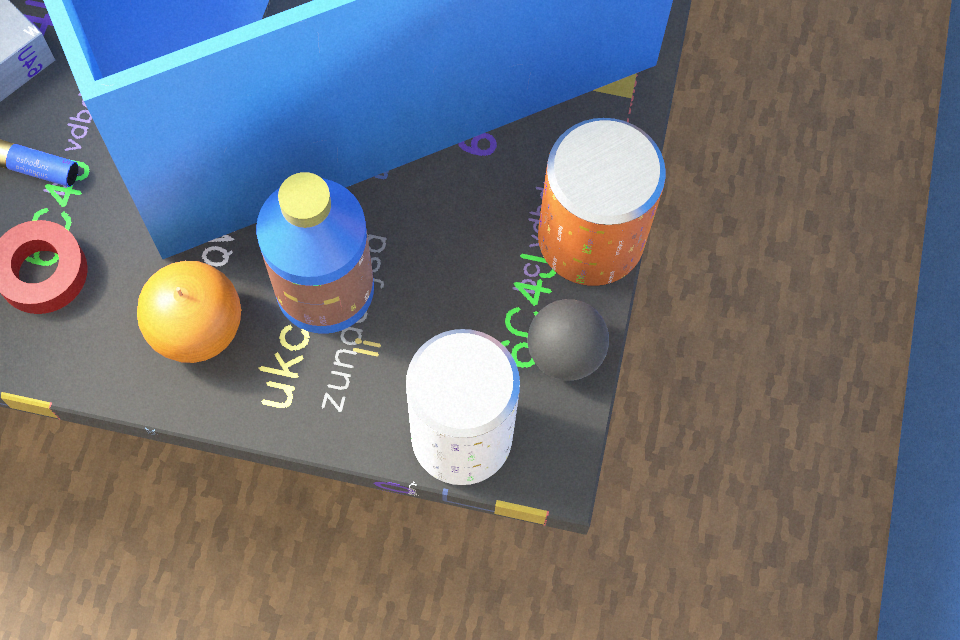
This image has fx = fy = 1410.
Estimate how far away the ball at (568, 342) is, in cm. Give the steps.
True size ≈ 5.2 cm
Edge pixels: (568, 299), (568, 380)
Size in pixels = 380 − 299 = 81 px
Distance from the camera = focal length × true size / size in pixels = 1410 × 5.2 / 81 = 90.5 cm
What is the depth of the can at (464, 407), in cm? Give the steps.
True size ≈ 6.2 cm
Edge pixels: (408, 407), (516, 407)
Size in pixels = 516 − 408 = 108 px
Distance from the camera = focal length × true size / size in pixels = 1410 × 6.2 / 108 = 80.9 cm
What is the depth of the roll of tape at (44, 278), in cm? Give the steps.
True size ≈ 6.3 cm
Edge pixels: (44, 221), (44, 313)
Size in pixels = 313 − 221 = 92 px
Distance from the camera = focal length × true size / size in pixels = 1410 × 6.3 / 92 = 96.6 cm
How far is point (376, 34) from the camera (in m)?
0.83
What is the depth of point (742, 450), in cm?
159.7
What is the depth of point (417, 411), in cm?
80.9
